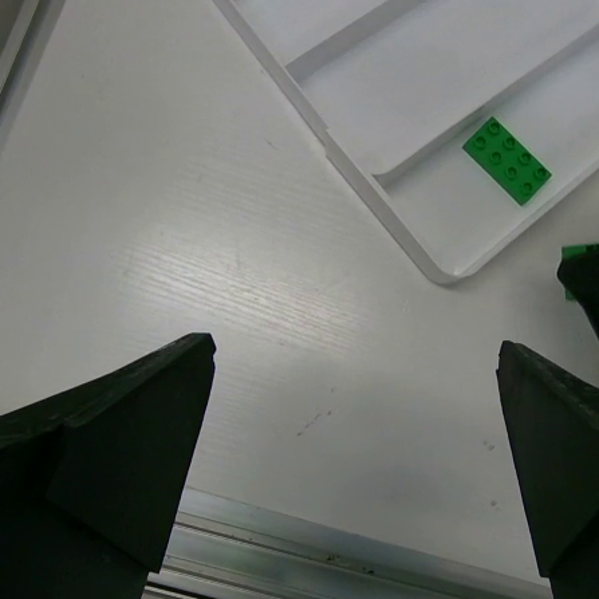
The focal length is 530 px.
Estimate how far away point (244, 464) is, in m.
0.36
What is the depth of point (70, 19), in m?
0.38
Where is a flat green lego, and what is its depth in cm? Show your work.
Location: (507, 160)
Endpoints: (477, 131), (536, 191)
Apparent span = √((536 − 477)² + (191 − 131)²) = 84 px
Physical span ≈ 6.3 cm
Distance = focal length × physical span / apparent span = 530 × 6.3 / 84 = 39.8 cm
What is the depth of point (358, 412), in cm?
36.8
